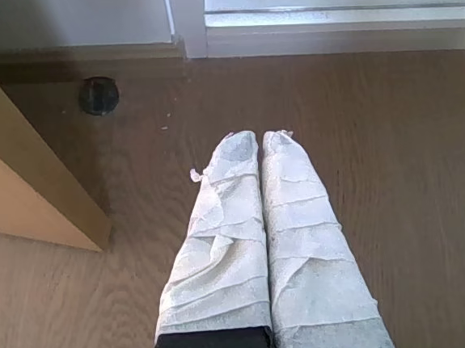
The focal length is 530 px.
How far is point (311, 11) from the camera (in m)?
0.785
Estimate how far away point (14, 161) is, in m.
0.419
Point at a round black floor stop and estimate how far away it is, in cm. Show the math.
Pixel: (99, 93)
Edges: (78, 96), (118, 96)
Span in pixels = 118 - 78 = 40 px
Actual span ≈ 6.2 cm
Distance from the camera = focal length · actual span / span in pixels = 530 · 6.2 / 40 = 82.2 cm
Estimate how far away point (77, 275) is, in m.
0.730
